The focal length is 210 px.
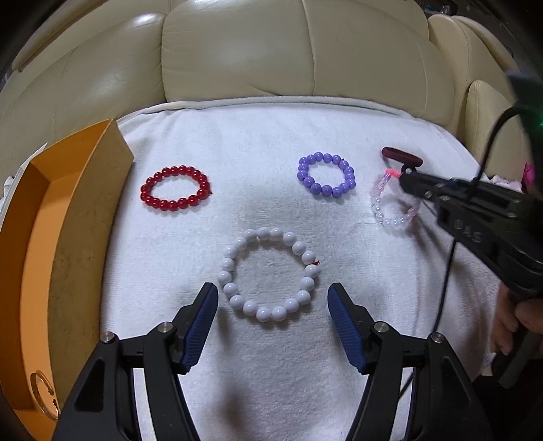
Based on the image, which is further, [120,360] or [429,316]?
[429,316]

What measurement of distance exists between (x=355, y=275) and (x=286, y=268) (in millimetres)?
51

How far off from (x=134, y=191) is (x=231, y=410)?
0.676ft

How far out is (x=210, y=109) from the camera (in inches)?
10.07

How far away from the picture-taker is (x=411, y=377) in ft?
0.339

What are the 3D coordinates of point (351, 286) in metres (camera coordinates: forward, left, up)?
(0.136, -0.057, -0.038)

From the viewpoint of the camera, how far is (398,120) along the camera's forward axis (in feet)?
0.912

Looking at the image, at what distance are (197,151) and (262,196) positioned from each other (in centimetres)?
9.8

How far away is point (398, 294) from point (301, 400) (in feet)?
0.341

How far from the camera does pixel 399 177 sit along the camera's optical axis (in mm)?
160

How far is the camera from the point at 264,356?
116 mm

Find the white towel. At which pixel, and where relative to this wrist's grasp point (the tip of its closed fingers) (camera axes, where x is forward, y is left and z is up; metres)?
[272,142], offset (0.076, -0.001, 0.130)

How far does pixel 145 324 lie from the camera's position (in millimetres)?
121

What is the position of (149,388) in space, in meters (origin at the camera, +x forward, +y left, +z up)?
(0.043, 0.038, -0.049)

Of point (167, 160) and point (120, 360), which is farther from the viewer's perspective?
point (167, 160)

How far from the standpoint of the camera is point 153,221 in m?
0.157

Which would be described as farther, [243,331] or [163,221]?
[163,221]

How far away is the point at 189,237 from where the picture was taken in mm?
150
